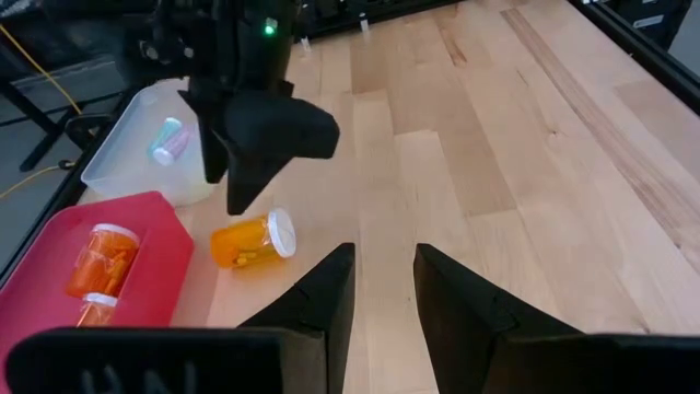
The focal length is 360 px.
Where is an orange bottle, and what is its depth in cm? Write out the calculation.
Location: (258, 241)
Edges: (247, 220), (258, 262)
Size in pixels = √((258 - 247)² + (262 - 220)²) = 43 px
Real size ≈ 3.9 cm
Distance from the camera = focal length × real size / size in pixels = 360 × 3.9 / 43 = 32.7 cm
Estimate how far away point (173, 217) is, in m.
0.347
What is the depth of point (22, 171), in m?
2.658
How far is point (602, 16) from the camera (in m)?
0.482
